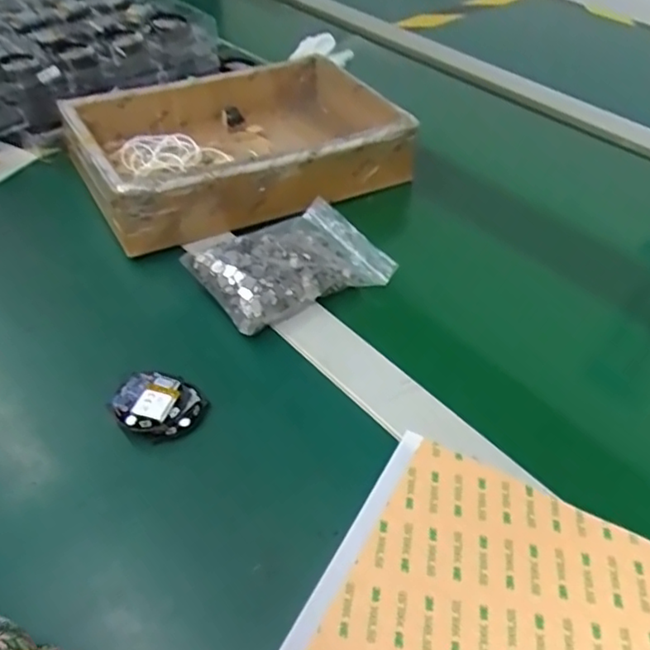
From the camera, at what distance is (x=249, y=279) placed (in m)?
0.430

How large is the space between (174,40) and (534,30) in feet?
1.996

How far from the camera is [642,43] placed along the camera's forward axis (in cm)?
95.1

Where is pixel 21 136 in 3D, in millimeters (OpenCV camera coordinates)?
(-311, -192, 636)

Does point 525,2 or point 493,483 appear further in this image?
point 525,2

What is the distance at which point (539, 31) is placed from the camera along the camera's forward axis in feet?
3.315

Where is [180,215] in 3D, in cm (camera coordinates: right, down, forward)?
(-11.4, -8.7, 49.1)

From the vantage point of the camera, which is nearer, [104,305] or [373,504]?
[373,504]

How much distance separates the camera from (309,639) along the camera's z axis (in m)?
0.293

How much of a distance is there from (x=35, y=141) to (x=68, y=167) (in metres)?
0.062

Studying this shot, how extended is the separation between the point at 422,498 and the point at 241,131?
435 mm

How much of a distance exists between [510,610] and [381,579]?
0.064 meters

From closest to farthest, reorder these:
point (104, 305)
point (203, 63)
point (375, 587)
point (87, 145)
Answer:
point (375, 587) → point (104, 305) → point (87, 145) → point (203, 63)

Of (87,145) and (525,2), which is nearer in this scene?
(87,145)

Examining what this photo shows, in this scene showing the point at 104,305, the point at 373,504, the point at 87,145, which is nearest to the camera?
the point at 373,504

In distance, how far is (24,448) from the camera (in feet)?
1.196

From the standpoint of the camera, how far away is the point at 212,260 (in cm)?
45.0

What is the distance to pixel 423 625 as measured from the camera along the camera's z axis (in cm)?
29.8

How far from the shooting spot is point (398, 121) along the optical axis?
0.565 metres

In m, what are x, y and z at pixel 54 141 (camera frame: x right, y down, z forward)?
(-0.278, -0.188, 0.640)

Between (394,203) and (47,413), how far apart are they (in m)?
0.386

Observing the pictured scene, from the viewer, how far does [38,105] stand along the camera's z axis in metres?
0.634

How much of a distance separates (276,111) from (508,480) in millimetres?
500
